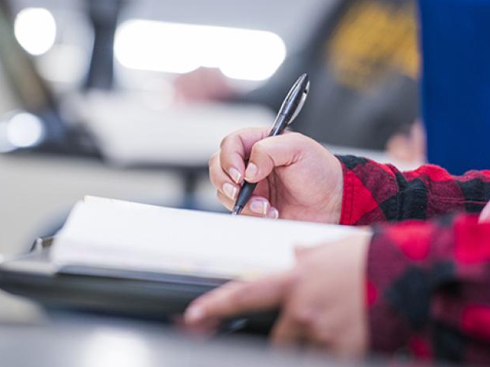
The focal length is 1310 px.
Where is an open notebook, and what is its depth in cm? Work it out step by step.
Pixel: (179, 241)
Opposite edges: (54, 238), (365, 231)
Size in pixels = √((365 - 54)² + (238 - 231)²) = 311 px
Physical size ≈ 24.5 cm
Depth = focal length × physical size / size in pixels = 1310 × 24.5 / 311 = 103.2 cm
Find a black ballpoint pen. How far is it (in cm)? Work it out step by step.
Pixel: (277, 129)
Opposite edges: (235, 212), (307, 76)
Size in pixels = √((307 - 235)² + (212 - 76)²) = 154 px
Physical size ≈ 14.4 cm
Depth = focal length × physical size / size in pixels = 1310 × 14.4 / 154 = 122.5 cm
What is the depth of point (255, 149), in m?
1.167
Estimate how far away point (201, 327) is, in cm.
94.3
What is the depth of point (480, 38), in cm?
147.3
